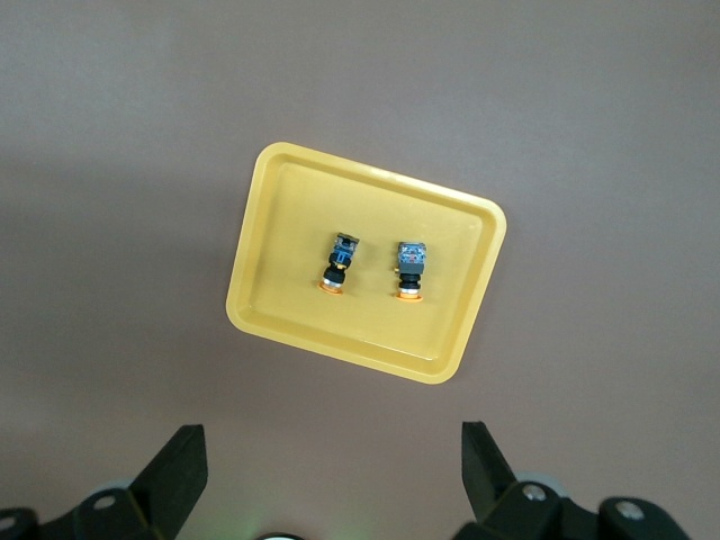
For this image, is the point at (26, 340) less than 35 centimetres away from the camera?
No.
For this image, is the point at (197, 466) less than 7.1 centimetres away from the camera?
No.
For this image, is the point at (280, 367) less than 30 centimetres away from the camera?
No.
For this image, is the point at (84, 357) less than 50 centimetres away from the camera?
No.
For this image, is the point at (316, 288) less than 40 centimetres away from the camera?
No.
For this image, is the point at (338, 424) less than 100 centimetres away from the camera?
Yes.
